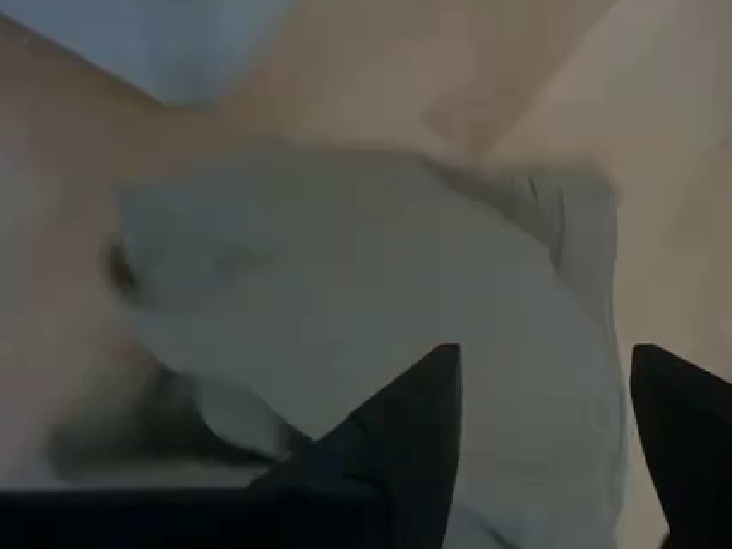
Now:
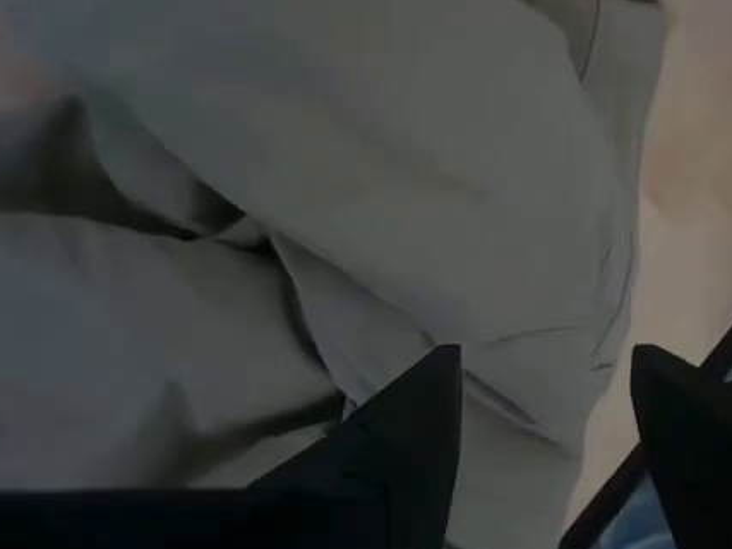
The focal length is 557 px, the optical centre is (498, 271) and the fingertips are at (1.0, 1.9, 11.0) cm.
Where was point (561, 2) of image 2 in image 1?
[535, 212]
